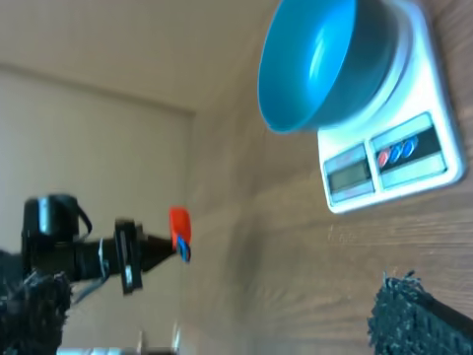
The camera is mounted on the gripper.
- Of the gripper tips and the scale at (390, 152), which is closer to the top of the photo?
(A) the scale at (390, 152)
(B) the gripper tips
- A
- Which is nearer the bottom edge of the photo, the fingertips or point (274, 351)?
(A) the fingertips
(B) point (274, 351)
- B
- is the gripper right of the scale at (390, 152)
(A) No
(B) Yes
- A
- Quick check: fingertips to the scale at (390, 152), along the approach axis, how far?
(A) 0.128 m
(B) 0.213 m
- B
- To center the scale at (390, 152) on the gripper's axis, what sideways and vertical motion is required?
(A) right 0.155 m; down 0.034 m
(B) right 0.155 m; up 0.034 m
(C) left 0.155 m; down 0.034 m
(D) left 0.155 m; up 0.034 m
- A
